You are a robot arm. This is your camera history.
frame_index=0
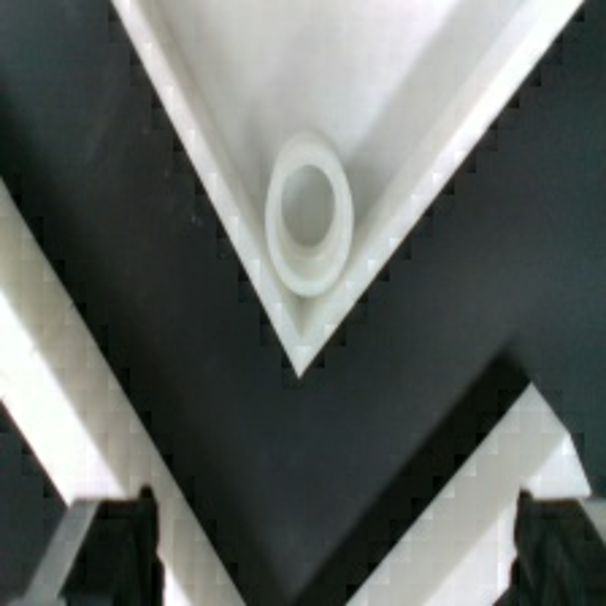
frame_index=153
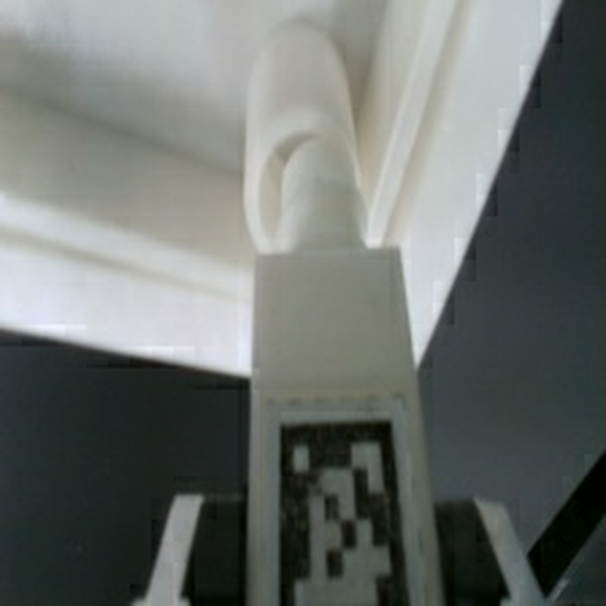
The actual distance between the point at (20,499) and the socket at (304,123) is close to 21 cm.
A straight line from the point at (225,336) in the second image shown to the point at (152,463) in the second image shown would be 10 cm long.
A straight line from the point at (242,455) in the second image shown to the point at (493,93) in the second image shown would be 16 cm long.
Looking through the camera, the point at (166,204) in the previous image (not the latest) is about 18 cm away.
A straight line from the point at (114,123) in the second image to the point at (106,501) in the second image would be 14 cm long.
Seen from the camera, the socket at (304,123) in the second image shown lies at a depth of 11 cm.
